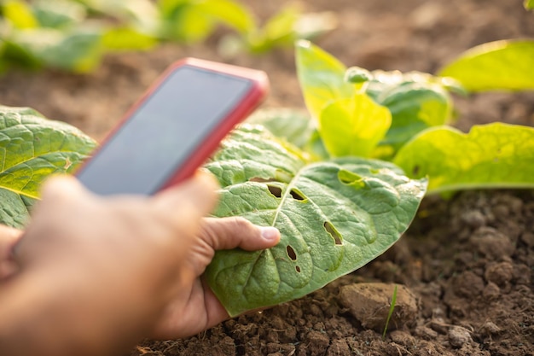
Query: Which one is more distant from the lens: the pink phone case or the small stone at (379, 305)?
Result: The small stone
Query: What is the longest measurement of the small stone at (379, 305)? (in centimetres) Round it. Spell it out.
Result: Six centimetres
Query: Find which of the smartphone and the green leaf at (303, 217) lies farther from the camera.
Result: The green leaf
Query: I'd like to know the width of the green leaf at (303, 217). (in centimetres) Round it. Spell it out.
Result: Thirteen centimetres
